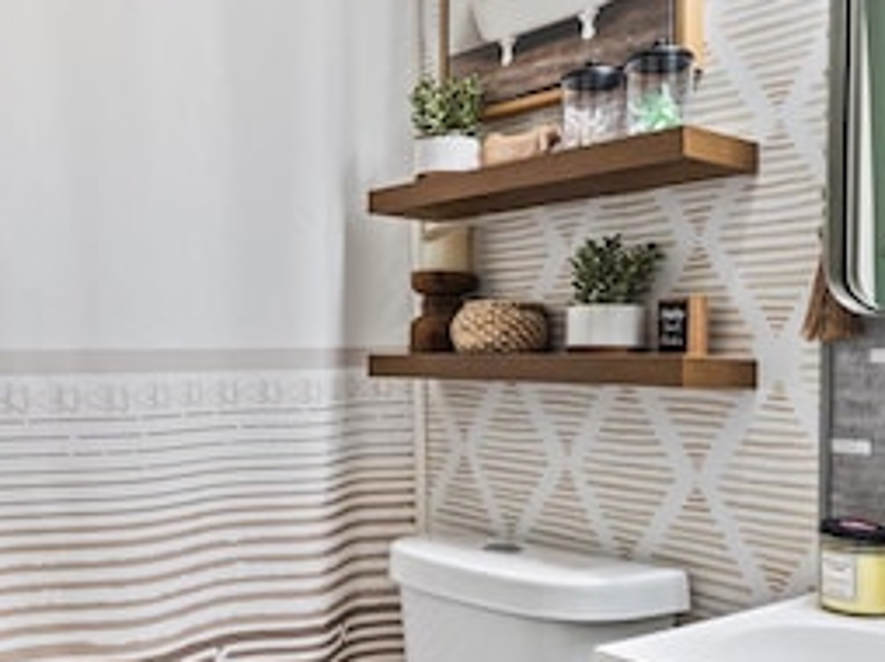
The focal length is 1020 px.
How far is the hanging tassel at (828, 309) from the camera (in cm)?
120.0
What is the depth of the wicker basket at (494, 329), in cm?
157.4
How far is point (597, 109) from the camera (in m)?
1.418
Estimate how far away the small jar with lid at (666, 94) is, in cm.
133.8
